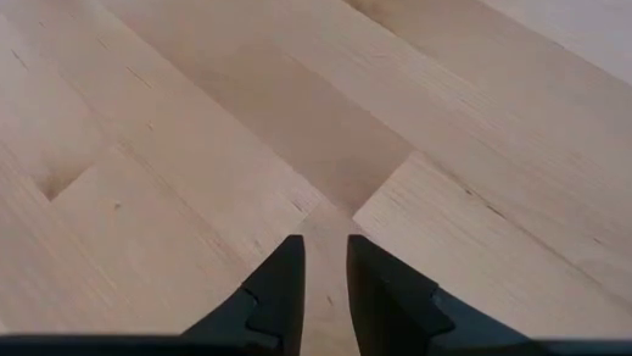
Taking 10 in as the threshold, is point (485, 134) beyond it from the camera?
No
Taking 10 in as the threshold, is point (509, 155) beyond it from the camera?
No
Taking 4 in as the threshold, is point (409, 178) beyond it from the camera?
Yes
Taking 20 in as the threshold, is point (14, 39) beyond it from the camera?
No
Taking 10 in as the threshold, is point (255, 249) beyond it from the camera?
No
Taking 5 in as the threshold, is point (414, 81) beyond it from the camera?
Yes
